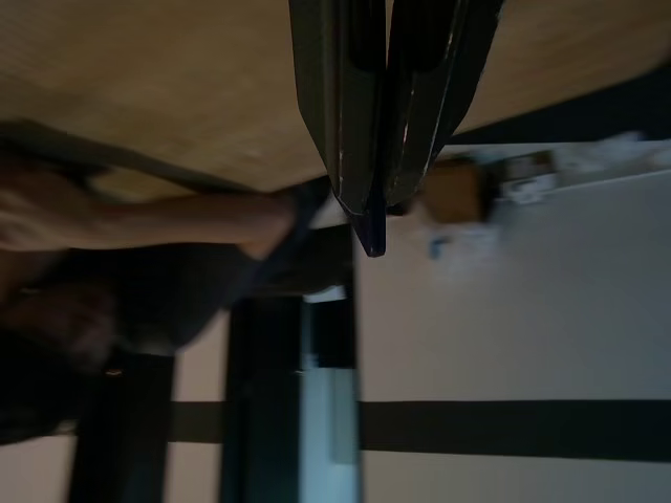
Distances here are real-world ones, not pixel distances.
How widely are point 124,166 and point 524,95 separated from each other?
40.7 centimetres

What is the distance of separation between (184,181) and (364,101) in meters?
0.475

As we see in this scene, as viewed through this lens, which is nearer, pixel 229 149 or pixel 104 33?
pixel 104 33

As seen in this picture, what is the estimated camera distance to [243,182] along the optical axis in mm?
509

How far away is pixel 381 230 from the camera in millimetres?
100

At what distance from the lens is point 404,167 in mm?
81

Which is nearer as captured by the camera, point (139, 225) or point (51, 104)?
point (51, 104)

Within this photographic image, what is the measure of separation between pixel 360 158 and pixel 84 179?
0.505 metres

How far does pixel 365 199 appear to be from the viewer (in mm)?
89

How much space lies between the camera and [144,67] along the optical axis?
0.318 m

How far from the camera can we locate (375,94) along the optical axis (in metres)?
0.067

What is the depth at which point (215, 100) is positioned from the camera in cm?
35.7

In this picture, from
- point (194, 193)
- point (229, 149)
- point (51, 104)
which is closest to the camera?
point (51, 104)

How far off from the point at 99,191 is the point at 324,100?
1.736ft

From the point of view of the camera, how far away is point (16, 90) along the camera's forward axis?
1.105ft

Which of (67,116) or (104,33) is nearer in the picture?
(104,33)

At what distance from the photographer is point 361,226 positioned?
0.332 ft

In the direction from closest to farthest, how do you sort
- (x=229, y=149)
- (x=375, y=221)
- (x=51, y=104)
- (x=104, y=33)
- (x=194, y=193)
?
(x=375, y=221) → (x=104, y=33) → (x=51, y=104) → (x=229, y=149) → (x=194, y=193)

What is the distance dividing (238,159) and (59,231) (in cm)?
19.5

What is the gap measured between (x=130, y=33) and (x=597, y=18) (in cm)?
31.8

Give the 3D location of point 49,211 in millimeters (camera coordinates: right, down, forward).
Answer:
(-292, -44, 422)

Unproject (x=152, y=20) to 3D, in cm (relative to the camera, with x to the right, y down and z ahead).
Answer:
(-12.4, -15.5, 27.8)

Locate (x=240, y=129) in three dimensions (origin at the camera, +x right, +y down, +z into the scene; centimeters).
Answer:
(-9.4, -11.9, 40.0)
